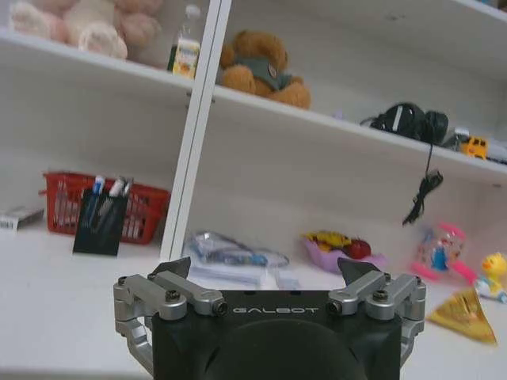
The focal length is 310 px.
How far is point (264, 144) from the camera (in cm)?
85.6
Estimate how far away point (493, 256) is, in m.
0.815
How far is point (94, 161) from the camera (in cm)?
76.8
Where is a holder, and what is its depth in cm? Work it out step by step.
Location: (100, 222)
Edges: (95, 253), (106, 194)
Size in pixels = sqrt((106 - 95)^2 + (253 - 194)^2) = 60 px
True size ≈ 10.4 cm
Distance = focal length * true size / size in pixels = 310 * 10.4 / 60 = 53.7 cm
